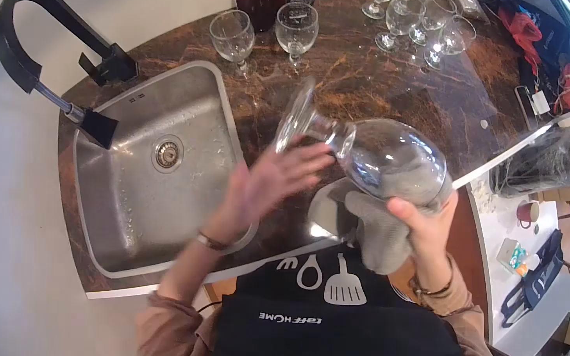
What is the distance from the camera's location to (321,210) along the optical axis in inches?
16.87

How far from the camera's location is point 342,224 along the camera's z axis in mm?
437

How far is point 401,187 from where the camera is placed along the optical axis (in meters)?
0.19

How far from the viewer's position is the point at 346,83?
477 millimetres

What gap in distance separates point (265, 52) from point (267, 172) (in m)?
0.35

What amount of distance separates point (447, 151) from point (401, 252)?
35.9 centimetres

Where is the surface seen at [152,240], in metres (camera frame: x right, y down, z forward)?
(-0.374, 0.181, 0.593)

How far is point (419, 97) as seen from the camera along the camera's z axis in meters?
0.47

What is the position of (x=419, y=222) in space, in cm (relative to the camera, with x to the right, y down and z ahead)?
(12.3, 4.4, 19.6)

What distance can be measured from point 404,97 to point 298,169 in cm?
34.9

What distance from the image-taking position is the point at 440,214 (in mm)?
202

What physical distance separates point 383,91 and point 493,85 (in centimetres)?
40.6

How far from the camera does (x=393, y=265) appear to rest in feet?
0.81

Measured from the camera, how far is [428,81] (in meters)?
0.48

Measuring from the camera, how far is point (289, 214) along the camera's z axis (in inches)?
17.70

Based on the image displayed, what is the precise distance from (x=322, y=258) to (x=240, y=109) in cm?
32.6

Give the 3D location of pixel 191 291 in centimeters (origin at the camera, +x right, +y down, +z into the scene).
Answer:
(-13.9, 16.7, 30.7)
